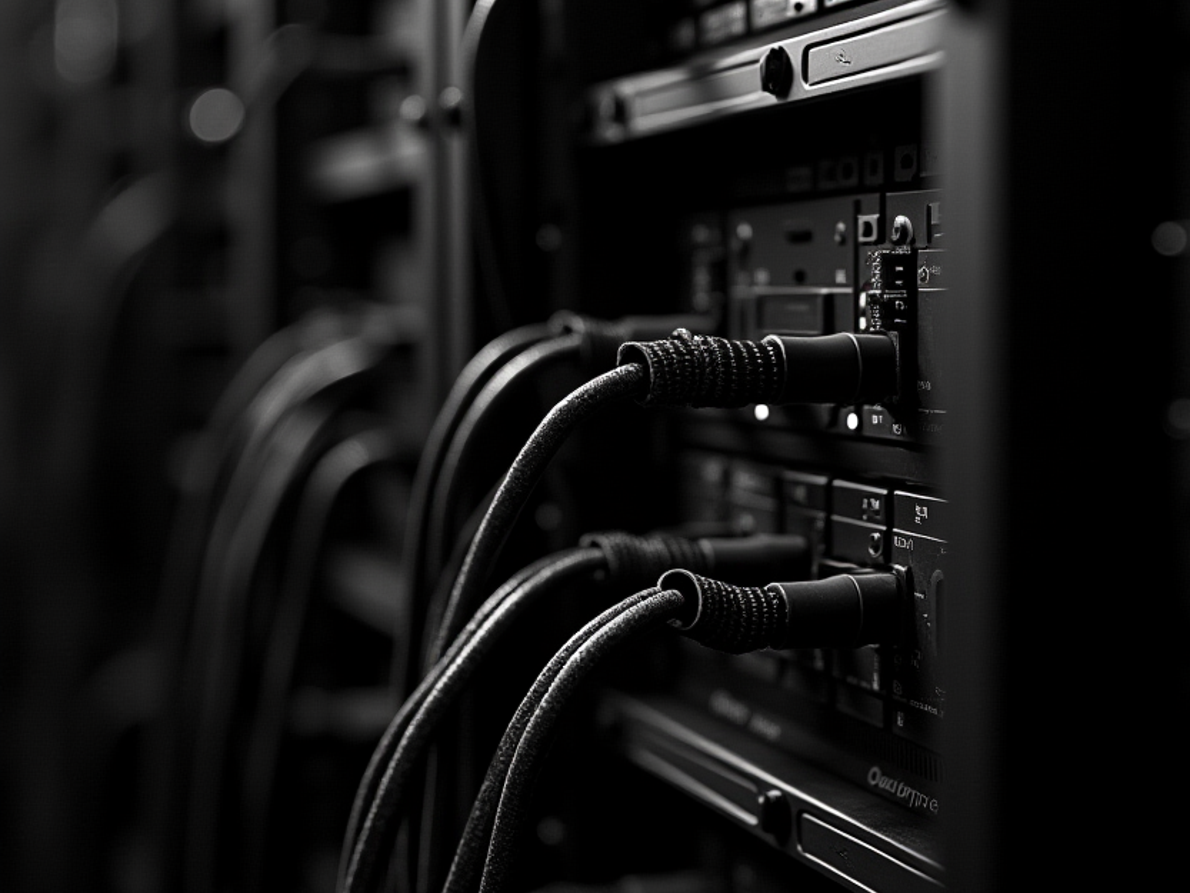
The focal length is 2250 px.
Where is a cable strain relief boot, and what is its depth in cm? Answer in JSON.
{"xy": [706, 370], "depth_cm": 57.6}
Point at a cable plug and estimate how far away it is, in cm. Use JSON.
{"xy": [767, 369], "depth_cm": 58.0}
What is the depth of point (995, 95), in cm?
46.3
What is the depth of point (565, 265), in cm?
69.4
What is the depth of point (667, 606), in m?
0.555
